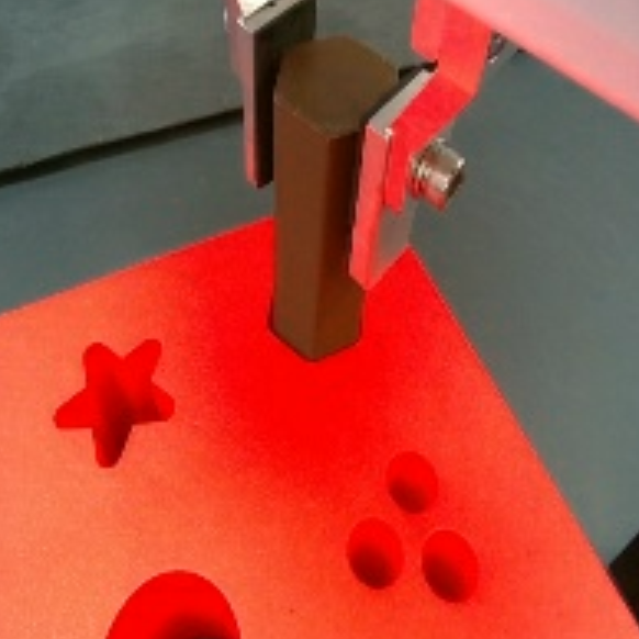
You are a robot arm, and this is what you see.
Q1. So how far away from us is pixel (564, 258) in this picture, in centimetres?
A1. around 27.1 centimetres

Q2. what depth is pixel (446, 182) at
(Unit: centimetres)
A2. around 10.8 centimetres

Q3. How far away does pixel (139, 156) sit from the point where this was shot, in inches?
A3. around 11.9 inches

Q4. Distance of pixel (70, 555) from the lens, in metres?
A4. around 0.137 metres

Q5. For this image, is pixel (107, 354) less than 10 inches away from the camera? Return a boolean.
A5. true

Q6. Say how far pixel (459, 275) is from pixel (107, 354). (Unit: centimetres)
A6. around 17.1 centimetres

